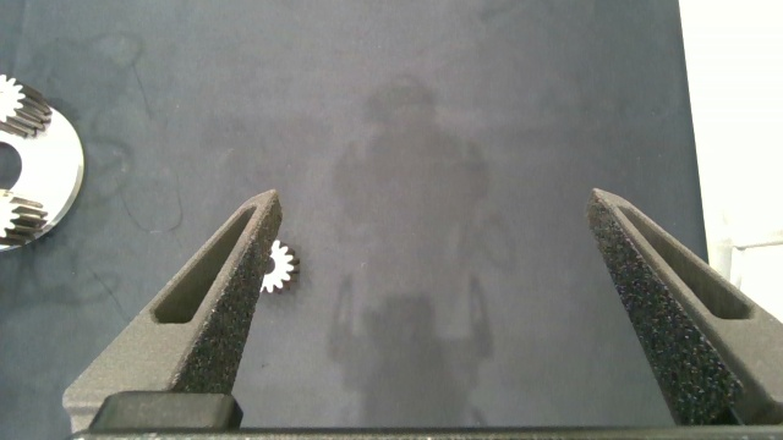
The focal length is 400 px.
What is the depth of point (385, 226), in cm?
34.2
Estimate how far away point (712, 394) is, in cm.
7.4
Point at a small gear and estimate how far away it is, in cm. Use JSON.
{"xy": [284, 262], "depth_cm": 31.1}
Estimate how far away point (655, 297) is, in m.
0.09
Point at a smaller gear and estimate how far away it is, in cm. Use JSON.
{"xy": [22, 214], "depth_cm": 30.8}
